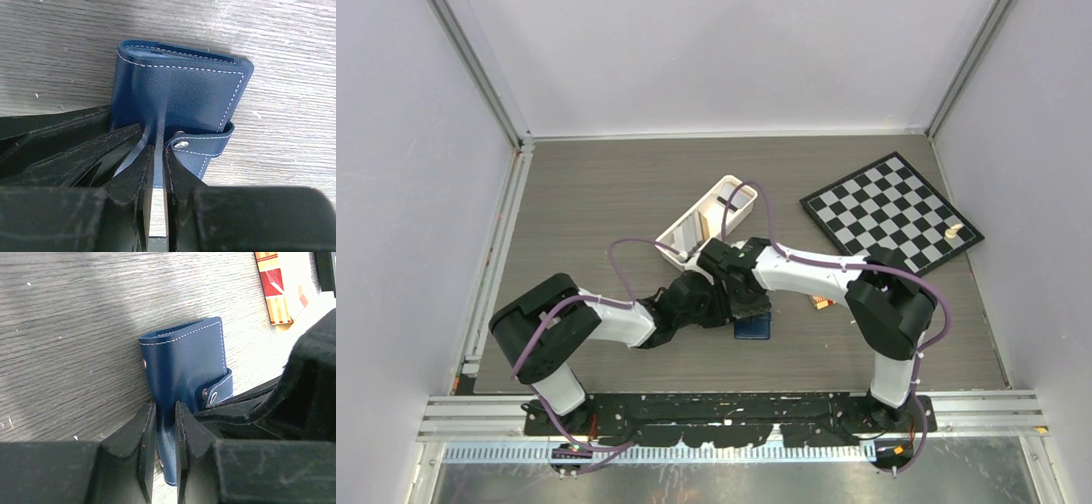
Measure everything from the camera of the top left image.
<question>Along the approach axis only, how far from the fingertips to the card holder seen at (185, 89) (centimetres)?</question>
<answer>approx. 0.9cm</answer>
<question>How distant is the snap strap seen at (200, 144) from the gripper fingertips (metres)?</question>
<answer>approx. 0.029m</answer>
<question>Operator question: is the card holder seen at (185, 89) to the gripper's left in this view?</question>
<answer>no</answer>
